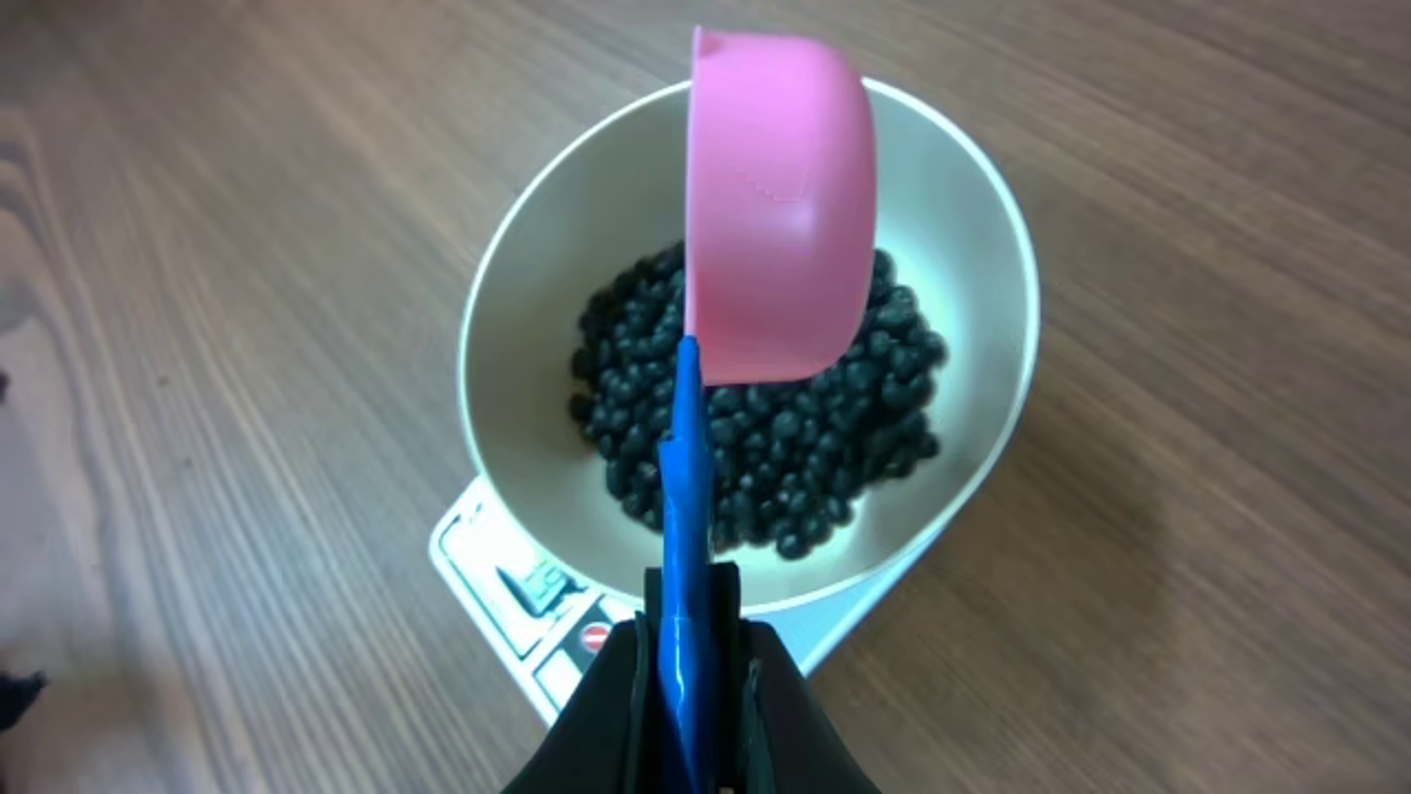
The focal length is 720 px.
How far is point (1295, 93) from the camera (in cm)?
27.4
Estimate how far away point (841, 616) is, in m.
0.245
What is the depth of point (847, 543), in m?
0.228
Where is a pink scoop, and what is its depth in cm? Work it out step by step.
Location: (781, 151)
Endpoints: (686, 206), (873, 211)
Size in pixels = sqrt((873 - 686)^2 + (211 - 206)^2) = 187 px
Physical size: about 3.7 cm
Depth = focal length * physical size / size in pixels = 720 * 3.7 / 187 = 14.2 cm
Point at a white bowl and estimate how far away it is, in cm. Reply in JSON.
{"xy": [596, 217], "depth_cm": 25.6}
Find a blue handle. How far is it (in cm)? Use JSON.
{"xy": [688, 662], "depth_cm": 7.7}
